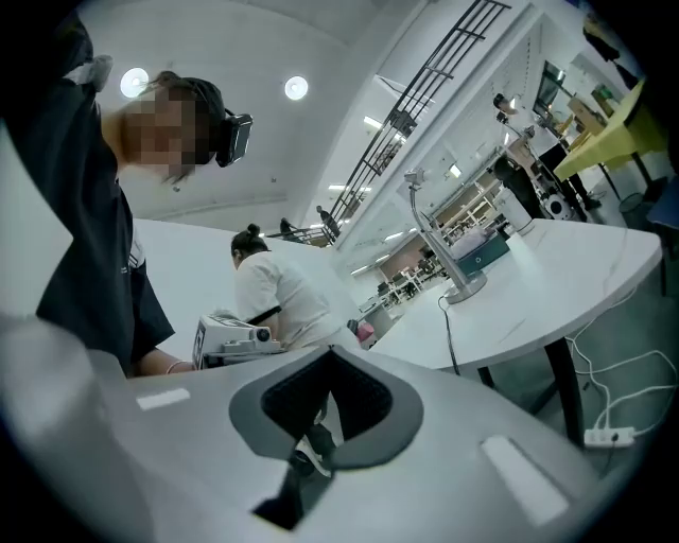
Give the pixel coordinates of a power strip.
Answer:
(607, 435)

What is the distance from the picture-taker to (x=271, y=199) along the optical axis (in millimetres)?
5826

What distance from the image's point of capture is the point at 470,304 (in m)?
0.33

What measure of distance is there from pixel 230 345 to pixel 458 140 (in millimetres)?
4479

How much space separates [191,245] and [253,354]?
2362 mm

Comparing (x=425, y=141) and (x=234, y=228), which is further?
(x=234, y=228)

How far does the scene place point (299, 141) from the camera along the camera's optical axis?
14.358 feet

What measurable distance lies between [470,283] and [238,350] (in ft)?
1.82

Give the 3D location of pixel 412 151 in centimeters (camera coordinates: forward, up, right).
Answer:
(247.0, 217.7, 145.2)

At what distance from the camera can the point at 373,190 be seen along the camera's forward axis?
3.33 metres

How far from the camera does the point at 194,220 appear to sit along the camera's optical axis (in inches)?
173.92

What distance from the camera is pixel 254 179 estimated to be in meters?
4.71

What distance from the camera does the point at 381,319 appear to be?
1.83m

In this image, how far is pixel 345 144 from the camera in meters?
4.82

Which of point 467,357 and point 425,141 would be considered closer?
point 467,357

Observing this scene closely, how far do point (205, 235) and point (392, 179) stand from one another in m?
3.48

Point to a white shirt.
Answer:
(270, 297)

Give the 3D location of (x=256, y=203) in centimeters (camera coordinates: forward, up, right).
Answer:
(552.2, 241.2, -300.8)

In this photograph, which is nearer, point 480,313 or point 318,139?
point 480,313
